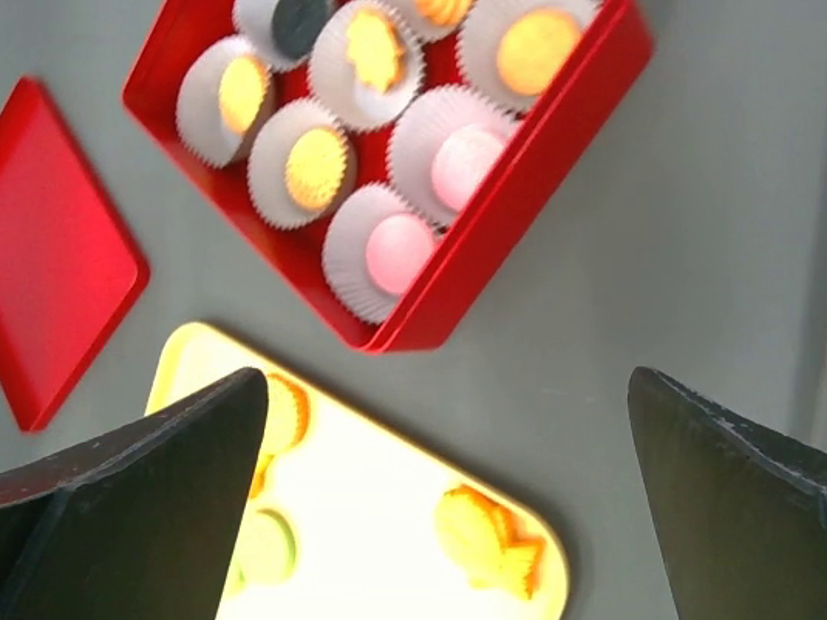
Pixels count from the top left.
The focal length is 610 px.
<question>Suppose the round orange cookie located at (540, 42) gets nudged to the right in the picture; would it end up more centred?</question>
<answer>no</answer>
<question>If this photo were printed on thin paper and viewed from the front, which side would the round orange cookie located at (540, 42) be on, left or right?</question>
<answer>right</answer>
